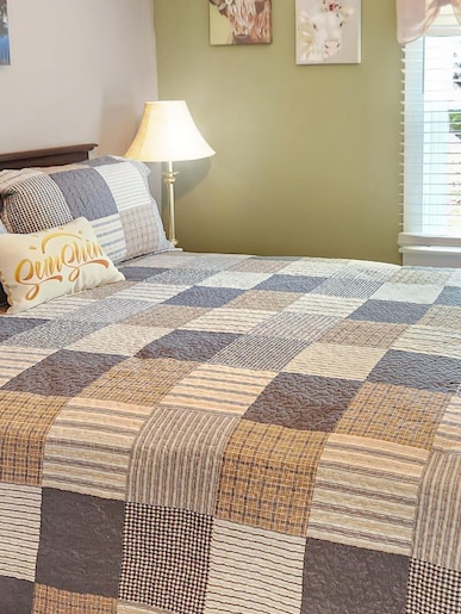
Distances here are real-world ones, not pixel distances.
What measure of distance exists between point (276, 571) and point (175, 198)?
122 inches

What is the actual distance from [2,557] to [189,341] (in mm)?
719

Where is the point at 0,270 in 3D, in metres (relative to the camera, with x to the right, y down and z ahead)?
(-0.70, -0.11, 2.77)

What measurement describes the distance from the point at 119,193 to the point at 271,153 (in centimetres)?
113

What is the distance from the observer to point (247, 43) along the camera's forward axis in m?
4.27

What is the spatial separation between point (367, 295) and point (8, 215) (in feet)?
3.98

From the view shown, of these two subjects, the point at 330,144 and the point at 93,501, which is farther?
the point at 330,144

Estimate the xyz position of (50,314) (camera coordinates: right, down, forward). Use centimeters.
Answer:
(-54, 2, 272)

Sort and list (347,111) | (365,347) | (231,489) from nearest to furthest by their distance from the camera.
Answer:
(231,489)
(365,347)
(347,111)

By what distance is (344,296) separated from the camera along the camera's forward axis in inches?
113

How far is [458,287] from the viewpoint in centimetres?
292

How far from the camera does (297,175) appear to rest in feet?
14.3

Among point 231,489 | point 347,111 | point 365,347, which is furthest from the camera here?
point 347,111

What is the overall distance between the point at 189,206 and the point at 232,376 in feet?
8.53

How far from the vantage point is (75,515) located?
1895 millimetres

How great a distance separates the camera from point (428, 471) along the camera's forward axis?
168cm

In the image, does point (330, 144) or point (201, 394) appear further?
point (330, 144)

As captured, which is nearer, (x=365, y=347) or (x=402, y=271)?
(x=365, y=347)

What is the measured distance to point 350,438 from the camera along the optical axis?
70.0 inches

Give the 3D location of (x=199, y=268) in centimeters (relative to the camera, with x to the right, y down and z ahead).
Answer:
(-11, -14, 334)

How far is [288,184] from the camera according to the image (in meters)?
4.37

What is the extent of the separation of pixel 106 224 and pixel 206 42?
1.46 meters

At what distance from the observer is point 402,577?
65.1 inches
